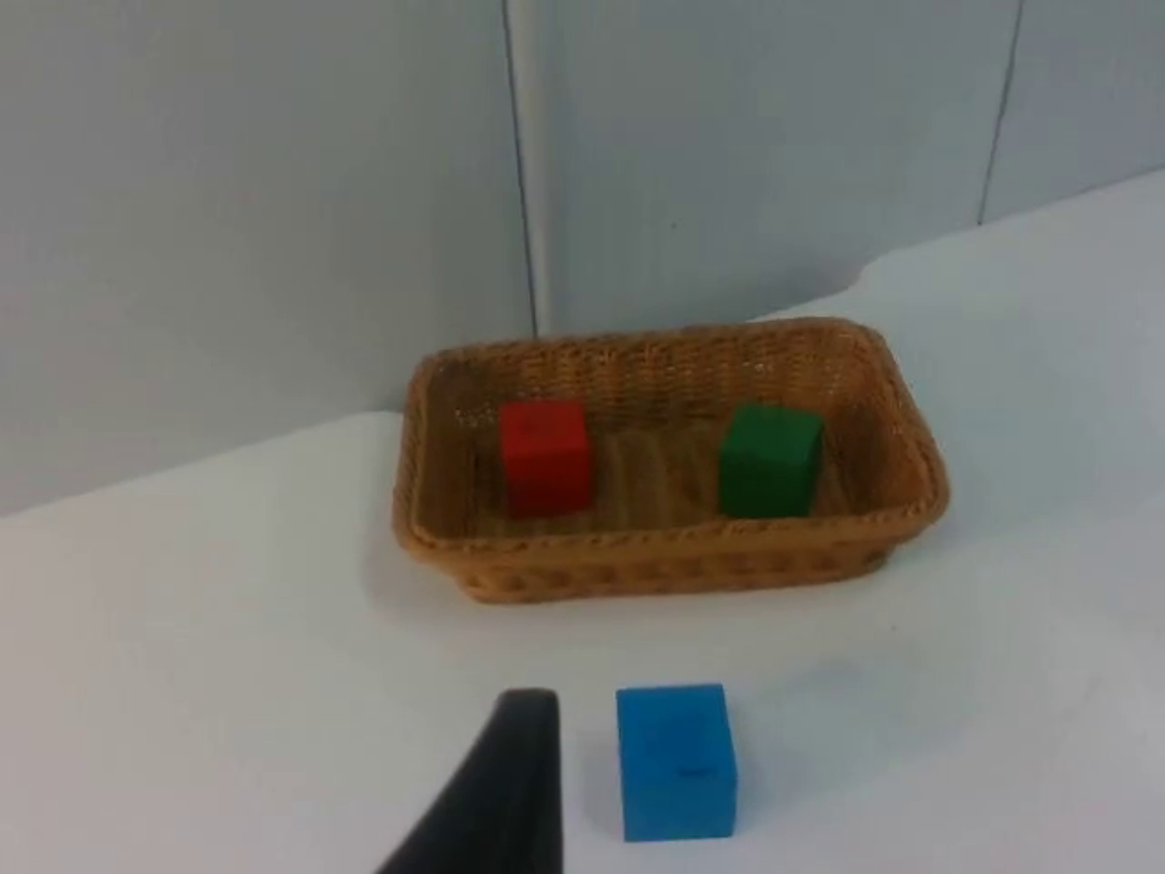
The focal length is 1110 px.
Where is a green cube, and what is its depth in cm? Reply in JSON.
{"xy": [770, 450], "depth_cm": 61.2}
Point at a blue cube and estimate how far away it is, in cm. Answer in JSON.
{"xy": [678, 760], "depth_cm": 47.5}
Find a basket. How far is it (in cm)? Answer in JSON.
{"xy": [661, 396], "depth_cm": 71.1}
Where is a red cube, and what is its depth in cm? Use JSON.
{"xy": [543, 432], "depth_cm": 63.1}
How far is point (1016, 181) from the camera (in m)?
0.919
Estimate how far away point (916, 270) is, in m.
0.878
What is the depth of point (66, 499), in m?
0.694
